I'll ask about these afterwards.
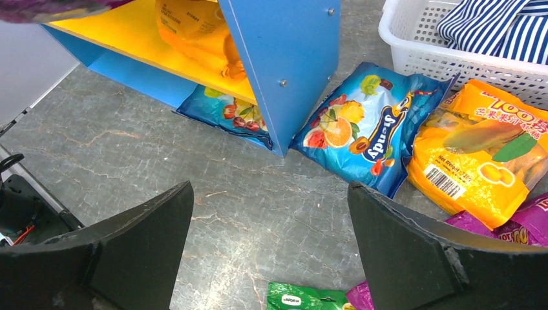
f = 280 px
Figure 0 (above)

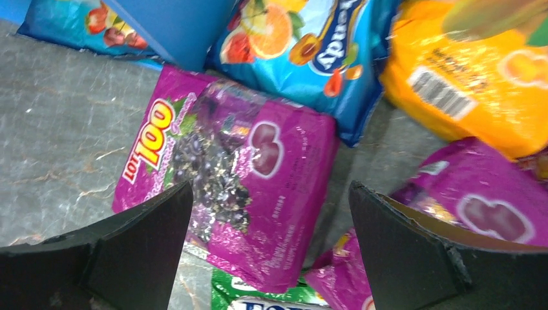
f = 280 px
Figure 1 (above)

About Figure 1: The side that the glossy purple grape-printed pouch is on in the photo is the right.
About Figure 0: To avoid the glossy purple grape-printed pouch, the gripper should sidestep left.
